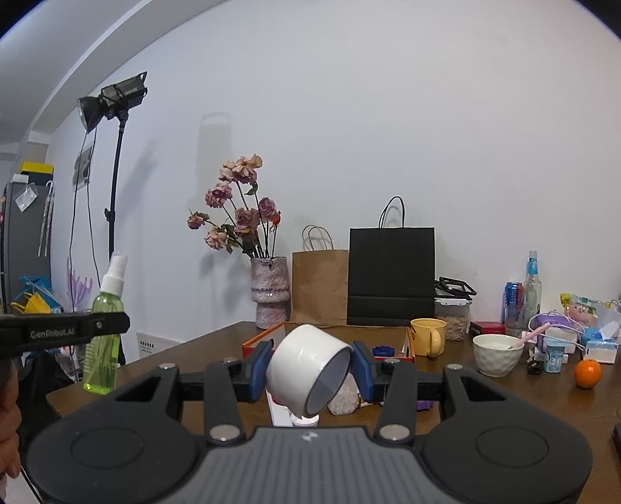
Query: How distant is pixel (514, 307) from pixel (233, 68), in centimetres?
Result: ~151.2cm
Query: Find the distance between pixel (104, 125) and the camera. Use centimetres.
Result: ~147.9cm
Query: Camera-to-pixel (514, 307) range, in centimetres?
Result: ~72.0cm
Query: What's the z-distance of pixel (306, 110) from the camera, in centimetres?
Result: ~96.7cm
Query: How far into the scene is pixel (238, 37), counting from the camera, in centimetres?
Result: ~104.6cm
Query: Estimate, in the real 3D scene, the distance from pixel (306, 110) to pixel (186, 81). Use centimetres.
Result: ~80.2cm
